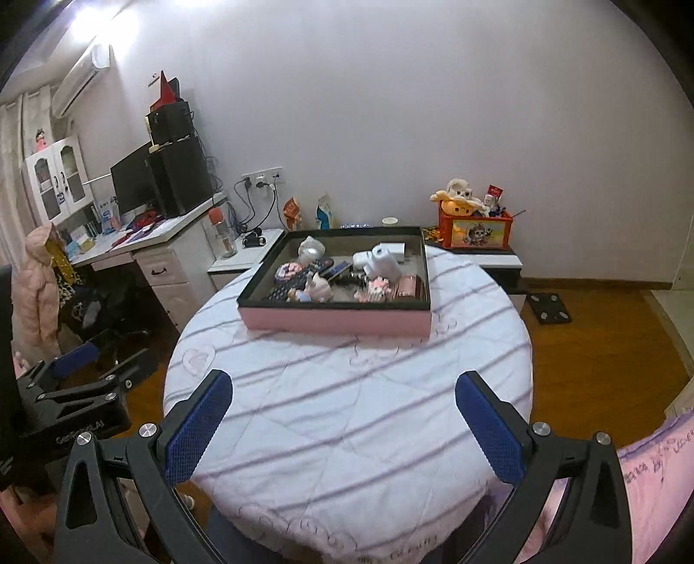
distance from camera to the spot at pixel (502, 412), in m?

0.075

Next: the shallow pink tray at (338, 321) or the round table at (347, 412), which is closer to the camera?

round table

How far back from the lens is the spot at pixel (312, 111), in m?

1.021

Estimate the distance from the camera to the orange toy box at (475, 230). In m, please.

1.027

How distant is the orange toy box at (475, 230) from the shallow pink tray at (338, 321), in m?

0.942

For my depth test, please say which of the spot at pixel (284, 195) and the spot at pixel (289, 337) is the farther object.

spot at pixel (284, 195)

